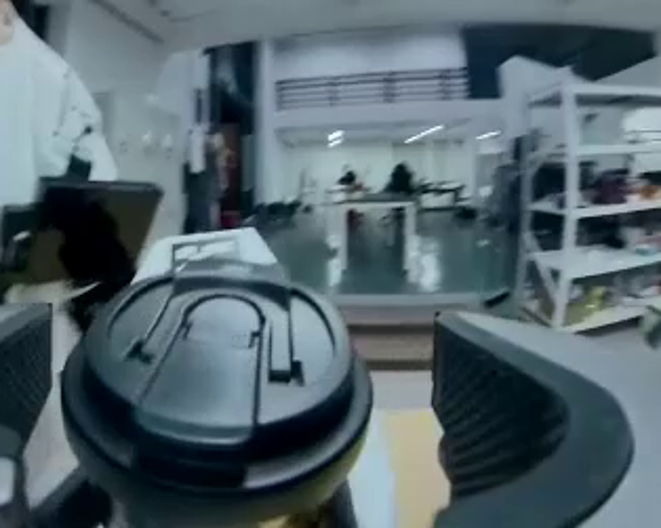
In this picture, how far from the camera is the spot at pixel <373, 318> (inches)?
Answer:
105 in.
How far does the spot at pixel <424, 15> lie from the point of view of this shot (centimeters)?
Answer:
220 cm.
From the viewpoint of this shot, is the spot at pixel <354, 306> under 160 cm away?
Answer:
No.
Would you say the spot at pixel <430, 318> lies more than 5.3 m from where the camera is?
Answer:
No.
